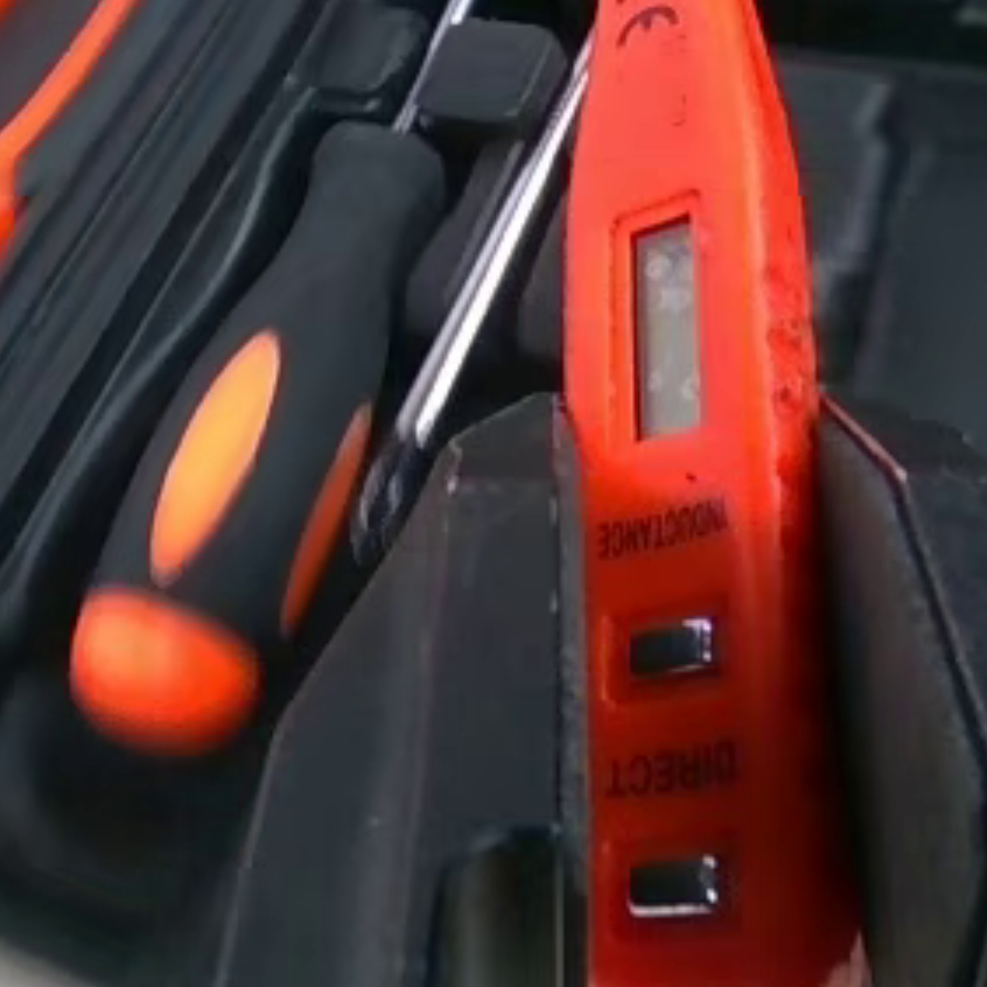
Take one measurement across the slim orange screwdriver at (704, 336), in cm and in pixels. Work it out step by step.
True span ≈ 1.8 cm
Opposite edges: (566, 342), (814, 332)
Span in the image = sqrt((814 - 566)^2 + (342 - 332)^2) = 248 px
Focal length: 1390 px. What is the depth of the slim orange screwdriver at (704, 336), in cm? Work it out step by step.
Depth = focal length * true span / span in the image = 1390 * 1.8 / 248 = 10.1 cm
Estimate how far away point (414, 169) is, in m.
0.179
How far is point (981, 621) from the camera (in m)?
0.067
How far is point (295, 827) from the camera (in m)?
0.061
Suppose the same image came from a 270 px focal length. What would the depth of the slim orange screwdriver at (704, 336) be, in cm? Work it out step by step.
Depth = focal length * true span / span in the image = 270 * 1.8 / 248 = 2.0 cm
